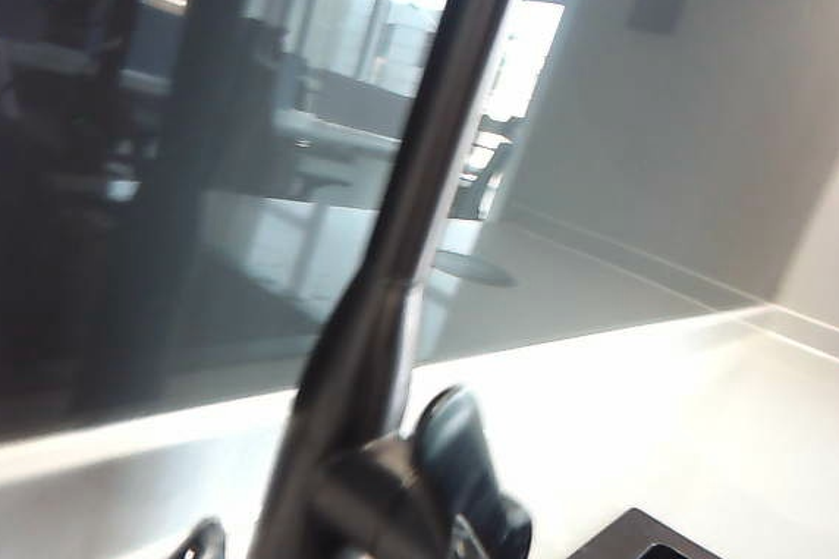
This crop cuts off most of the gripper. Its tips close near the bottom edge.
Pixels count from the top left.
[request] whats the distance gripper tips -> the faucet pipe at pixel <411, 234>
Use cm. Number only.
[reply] 13.9
